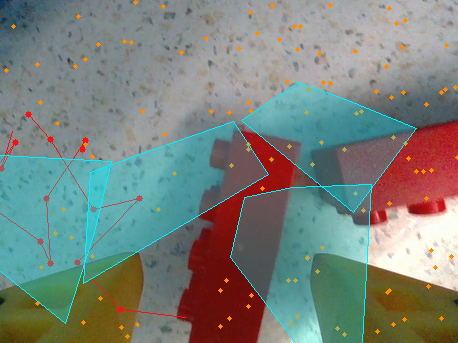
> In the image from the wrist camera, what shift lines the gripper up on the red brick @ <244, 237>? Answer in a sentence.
Before approaching the red brick @ <244, 237>, the arm must first move 0.5 cm to the right and 1.7 cm up.
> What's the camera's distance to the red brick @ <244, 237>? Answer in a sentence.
The estimated depth of the red brick @ <244, 237> from the camera is 8.1 cm.
